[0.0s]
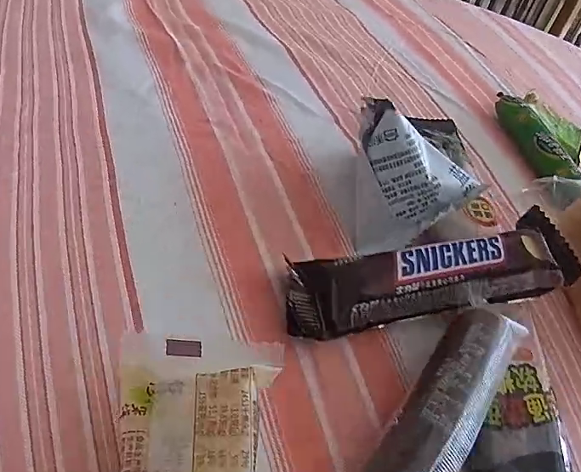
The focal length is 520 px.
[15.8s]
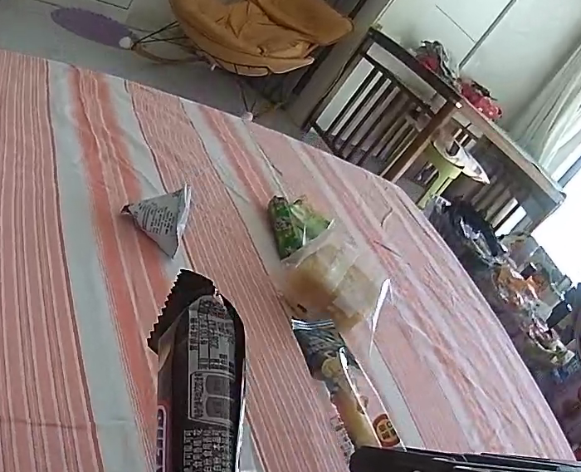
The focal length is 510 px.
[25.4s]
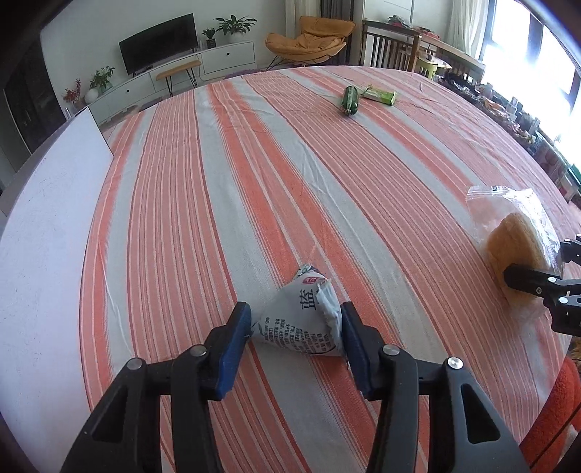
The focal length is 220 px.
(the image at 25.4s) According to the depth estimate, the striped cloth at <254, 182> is 18 centimeters from the camera.
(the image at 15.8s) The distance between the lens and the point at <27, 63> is 53 centimeters.
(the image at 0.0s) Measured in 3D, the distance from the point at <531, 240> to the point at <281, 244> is 9 centimeters.
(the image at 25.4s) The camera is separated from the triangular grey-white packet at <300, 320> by 10 centimeters.
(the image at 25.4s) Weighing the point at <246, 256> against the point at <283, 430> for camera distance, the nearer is the point at <283, 430>.
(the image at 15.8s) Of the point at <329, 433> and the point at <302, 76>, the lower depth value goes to the point at <329, 433>.
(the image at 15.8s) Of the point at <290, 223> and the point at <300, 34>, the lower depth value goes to the point at <290, 223>.
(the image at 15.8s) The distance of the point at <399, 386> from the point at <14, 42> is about 199 centimeters.
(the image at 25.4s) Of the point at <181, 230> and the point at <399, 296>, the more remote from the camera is the point at <181, 230>.
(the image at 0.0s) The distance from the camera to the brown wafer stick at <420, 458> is 13 centimeters.
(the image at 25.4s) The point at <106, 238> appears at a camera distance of 16 centimeters.
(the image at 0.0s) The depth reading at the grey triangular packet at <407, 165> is 18 centimeters.
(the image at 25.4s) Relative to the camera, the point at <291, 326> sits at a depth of 10 centimeters.
